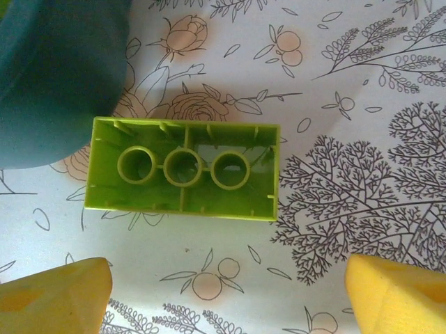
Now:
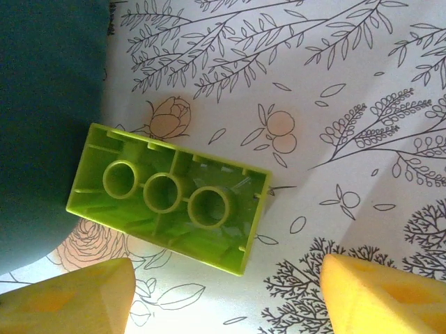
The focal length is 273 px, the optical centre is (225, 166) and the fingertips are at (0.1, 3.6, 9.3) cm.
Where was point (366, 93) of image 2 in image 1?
[358, 19]
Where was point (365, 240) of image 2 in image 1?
[359, 136]
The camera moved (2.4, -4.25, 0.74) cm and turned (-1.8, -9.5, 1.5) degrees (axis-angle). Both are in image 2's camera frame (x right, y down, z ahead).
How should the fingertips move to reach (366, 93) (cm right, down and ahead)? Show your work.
Match in image 1: (358, 19)
Lens distortion: small
Without the rotation = (358, 19) rotated by (1.8, 9.5, -1.5) degrees = (418, -13)
Disparity in y = -13 - 93 = -106 px
Pixels from centre = -13 - 166 = -179 px
Depth = (focal length * move down - pixels from centre * move ahead) / disparity = (273 * (-4.25) - (-179) * 0.74) / (-106) = (-1160.25 - (-132.46)) / (-106) = -1027.79 / (-106) = 9.7 cm
Right of the camera = (x - centre x) * depth / focal length = (366 - 225) * 9.7 / 273 = 5.0 cm
Down from the camera = (y - centre y) * depth / focal length = (93 - 166) * 9.7 / 273 = -2.6 cm
From the fingertips = (right, down, depth) - fingertips = (5.0, -2.6, 9.7) - (0.1, 3.6, 9.3) = (4.9, -6.2, 0.4) cm
Between the fingers? no
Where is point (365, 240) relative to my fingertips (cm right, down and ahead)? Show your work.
Match in image 1: (359, 136)
Lens distortion: small
Without the rotation = (359, 136) rotated by (1.8, 9.5, -1.5) degrees = (420, 119)
Disparity in y = 119 - 240 = -121 px
Pixels from centre = 119 - 166 = -47 px
Depth = (focal length * move down - pixels from centre * move ahead) / disparity = (273 * (-4.25) - (-47) * 0.74) / (-121) = (-1160.25 - (-34.78)) / (-121) = -1125.47 / (-121) = 9.3 cm
Right of the camera = (x - centre x) * depth / focal length = (365 - 225) * 9.3 / 273 = 4.8 cm
Down from the camera = (y - centre y) * depth / focal length = (240 - 166) * 9.3 / 273 = 2.5 cm
From the fingertips = (right, down, depth) - fingertips = (4.8, 2.5, 9.3) - (0.1, 3.6, 9.3) = (4.7, -1.1, 0.0) cm
Between the fingers? maybe
